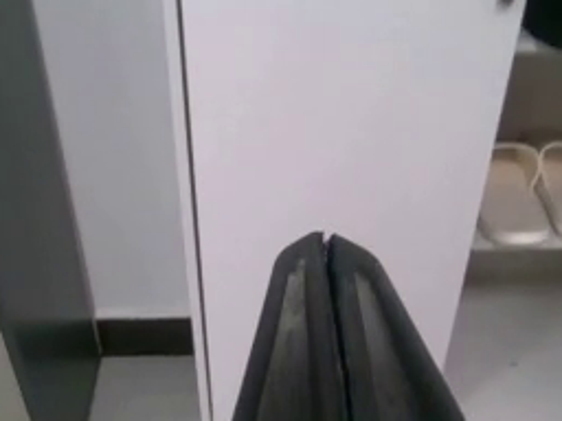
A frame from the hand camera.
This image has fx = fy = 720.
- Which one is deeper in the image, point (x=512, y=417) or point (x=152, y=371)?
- point (x=152, y=371)
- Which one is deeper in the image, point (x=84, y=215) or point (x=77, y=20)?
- point (x=84, y=215)
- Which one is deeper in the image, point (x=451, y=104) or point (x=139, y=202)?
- point (x=139, y=202)
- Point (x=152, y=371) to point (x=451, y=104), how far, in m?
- 0.637 metres
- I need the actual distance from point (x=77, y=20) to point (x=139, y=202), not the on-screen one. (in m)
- 0.241 metres
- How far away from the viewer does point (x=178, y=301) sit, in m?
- 1.034 metres
